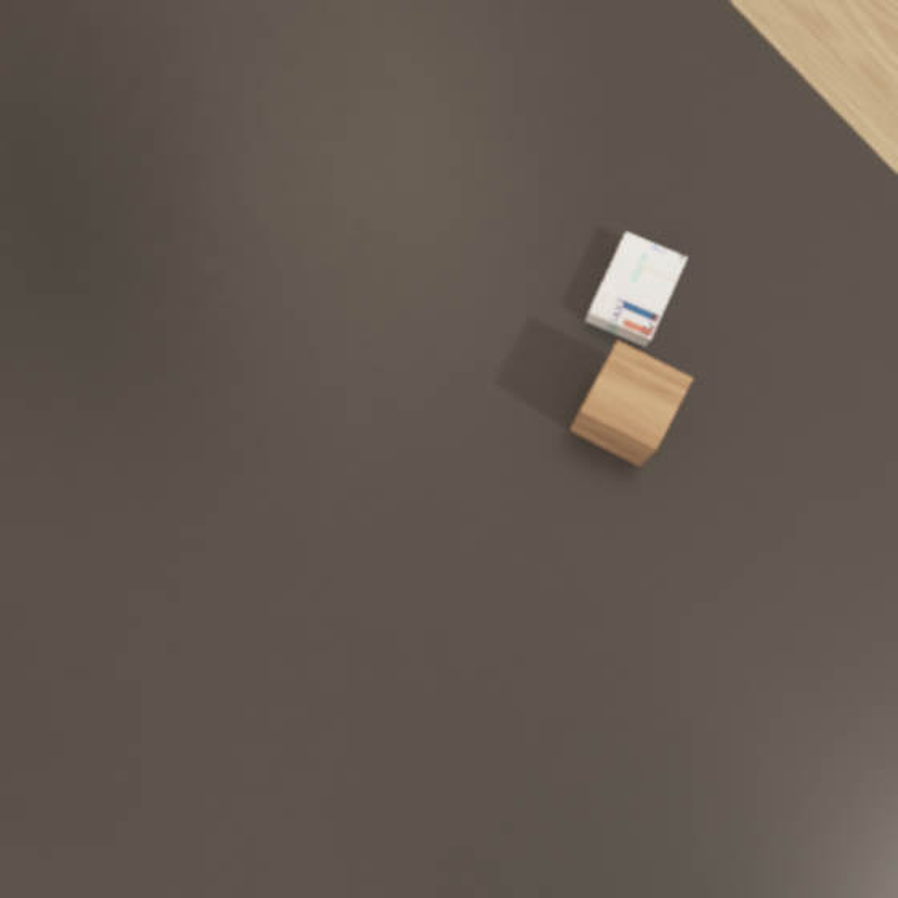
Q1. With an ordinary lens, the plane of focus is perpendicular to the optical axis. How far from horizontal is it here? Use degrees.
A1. 13

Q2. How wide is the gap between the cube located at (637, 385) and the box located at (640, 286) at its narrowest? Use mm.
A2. 20

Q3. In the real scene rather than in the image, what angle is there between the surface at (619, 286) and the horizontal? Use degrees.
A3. 0

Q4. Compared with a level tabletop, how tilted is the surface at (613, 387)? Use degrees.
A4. 0

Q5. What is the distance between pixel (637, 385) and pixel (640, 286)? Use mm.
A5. 74

